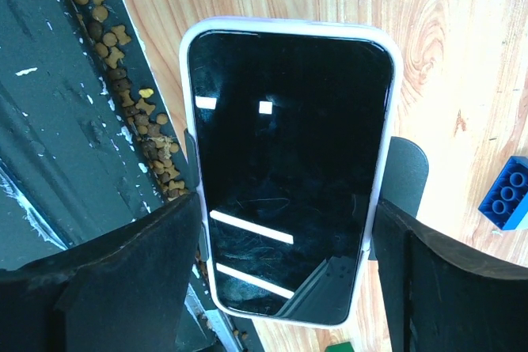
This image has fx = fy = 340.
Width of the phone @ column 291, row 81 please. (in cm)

7.2 cm

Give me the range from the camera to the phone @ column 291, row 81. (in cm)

11.2 cm

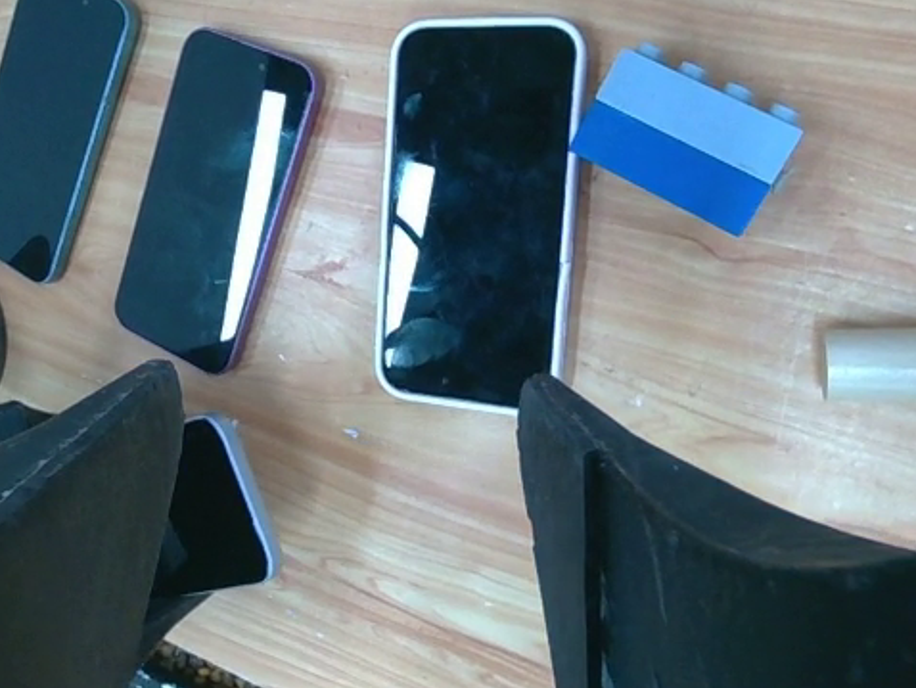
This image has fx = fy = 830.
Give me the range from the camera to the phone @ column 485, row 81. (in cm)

31.3 cm

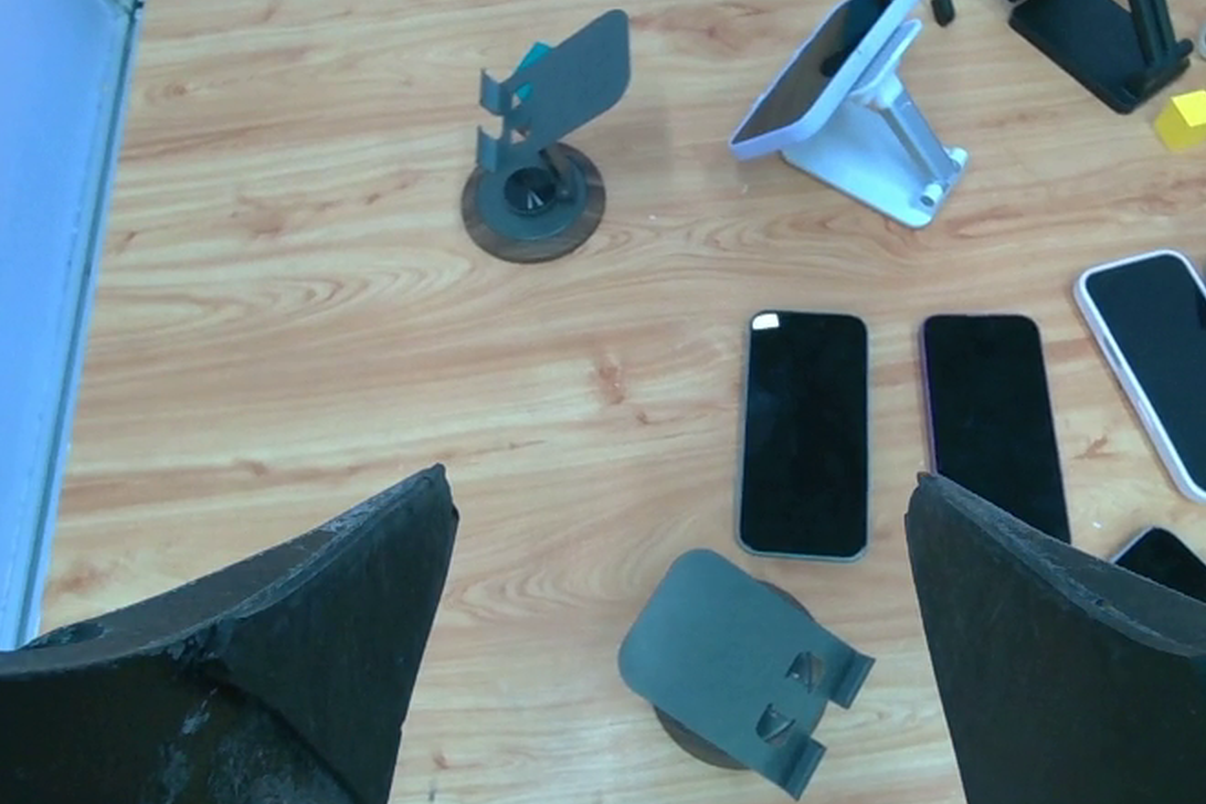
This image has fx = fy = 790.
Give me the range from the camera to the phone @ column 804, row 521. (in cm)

43.0 cm

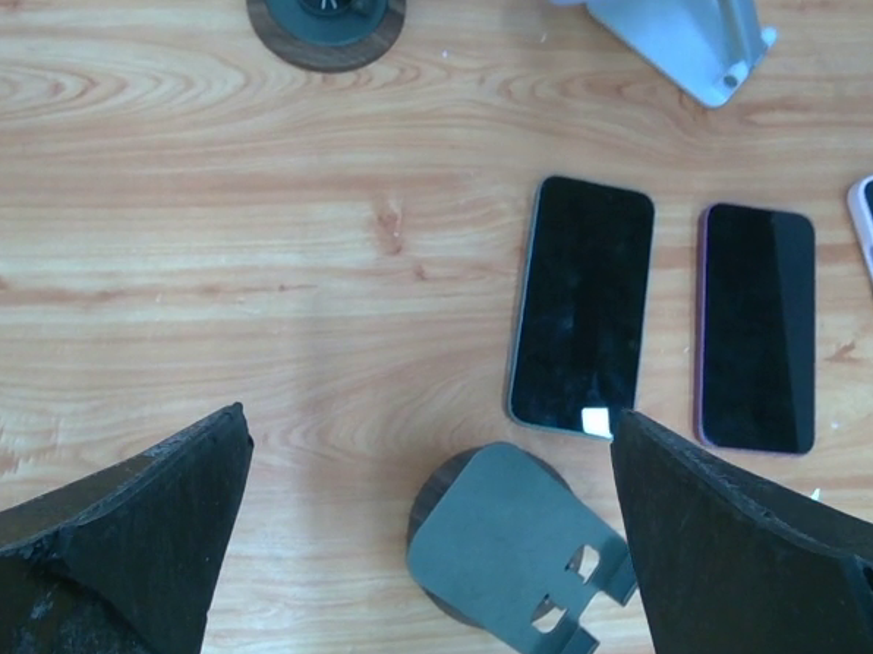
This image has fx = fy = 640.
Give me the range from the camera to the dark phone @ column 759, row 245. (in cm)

37.5 cm

